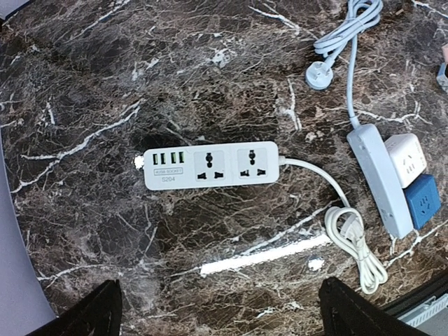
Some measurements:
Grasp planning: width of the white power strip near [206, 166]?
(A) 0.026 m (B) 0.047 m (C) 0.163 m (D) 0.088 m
(B)
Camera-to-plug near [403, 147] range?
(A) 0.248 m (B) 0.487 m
(A)
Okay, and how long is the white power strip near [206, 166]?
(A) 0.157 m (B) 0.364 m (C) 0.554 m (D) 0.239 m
(A)
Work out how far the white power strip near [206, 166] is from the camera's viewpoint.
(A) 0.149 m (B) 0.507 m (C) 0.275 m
(C)
